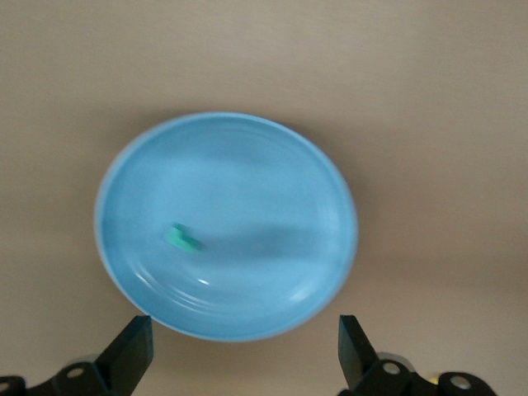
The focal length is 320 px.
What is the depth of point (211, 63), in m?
0.22
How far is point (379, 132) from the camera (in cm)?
24.5
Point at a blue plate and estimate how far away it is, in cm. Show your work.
Pixel: (226, 226)
Opposite edges: (95, 226), (356, 226)
Apparent span = 356 - 95 = 261 px
Real span ≈ 19.8 cm
Depth = focal length × real span / apparent span = 320 × 19.8 / 261 = 24.3 cm
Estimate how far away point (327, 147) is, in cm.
24.8
